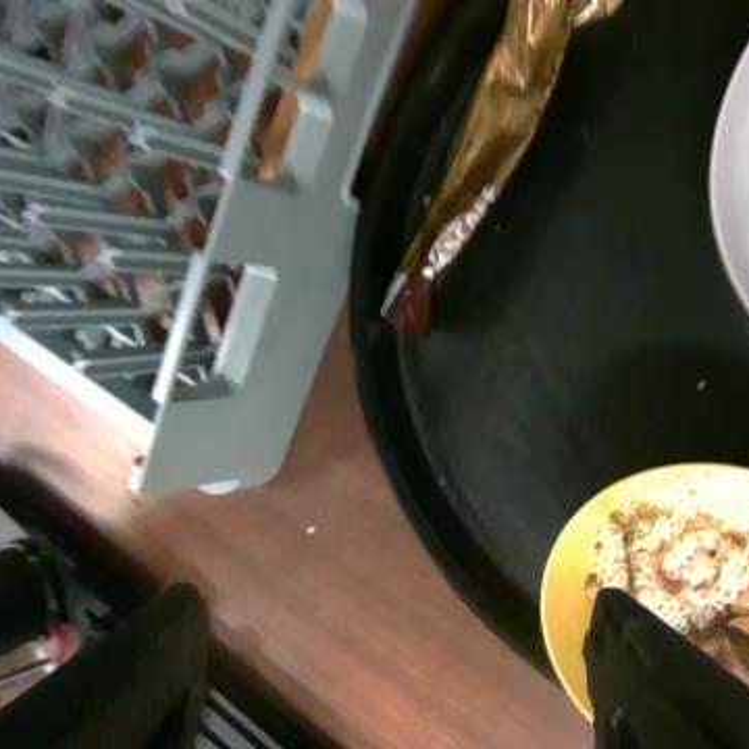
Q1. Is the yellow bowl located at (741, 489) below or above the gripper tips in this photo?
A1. above

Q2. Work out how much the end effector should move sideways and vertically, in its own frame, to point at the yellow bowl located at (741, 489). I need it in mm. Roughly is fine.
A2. right 135 and down 78

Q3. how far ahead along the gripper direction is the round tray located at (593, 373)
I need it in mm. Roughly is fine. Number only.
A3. 196

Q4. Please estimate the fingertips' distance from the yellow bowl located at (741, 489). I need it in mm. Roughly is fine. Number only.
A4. 215

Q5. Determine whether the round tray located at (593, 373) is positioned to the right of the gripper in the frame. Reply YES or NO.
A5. YES

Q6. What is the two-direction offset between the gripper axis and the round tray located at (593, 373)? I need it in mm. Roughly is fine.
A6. right 87 and down 51

